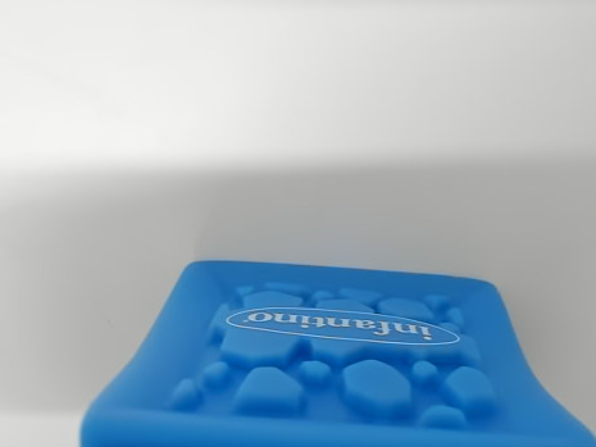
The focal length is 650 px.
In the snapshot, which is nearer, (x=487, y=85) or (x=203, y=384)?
(x=203, y=384)

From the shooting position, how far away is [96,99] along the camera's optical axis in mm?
109

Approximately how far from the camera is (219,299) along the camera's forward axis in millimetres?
98

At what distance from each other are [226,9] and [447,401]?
0.224ft

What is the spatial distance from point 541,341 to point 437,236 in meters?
0.03

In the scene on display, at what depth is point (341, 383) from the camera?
0.08m

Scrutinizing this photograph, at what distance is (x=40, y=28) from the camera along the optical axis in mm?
107

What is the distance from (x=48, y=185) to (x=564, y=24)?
8.8cm

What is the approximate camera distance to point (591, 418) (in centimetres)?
11.8

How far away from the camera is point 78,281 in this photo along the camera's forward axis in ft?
0.39

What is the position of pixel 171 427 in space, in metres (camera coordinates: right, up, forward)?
(-0.013, -0.022, 0.069)

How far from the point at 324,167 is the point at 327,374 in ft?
0.14

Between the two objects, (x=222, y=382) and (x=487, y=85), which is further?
(x=487, y=85)

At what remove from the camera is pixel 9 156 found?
0.11 m

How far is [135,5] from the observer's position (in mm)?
105

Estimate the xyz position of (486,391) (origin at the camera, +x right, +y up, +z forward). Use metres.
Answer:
(0.022, -0.020, 0.075)

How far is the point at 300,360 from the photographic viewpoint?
0.08 metres

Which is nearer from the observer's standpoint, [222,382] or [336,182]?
[222,382]

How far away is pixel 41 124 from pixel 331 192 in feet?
0.16

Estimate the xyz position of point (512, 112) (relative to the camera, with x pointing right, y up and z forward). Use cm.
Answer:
(3.5, 1.8, 10.5)
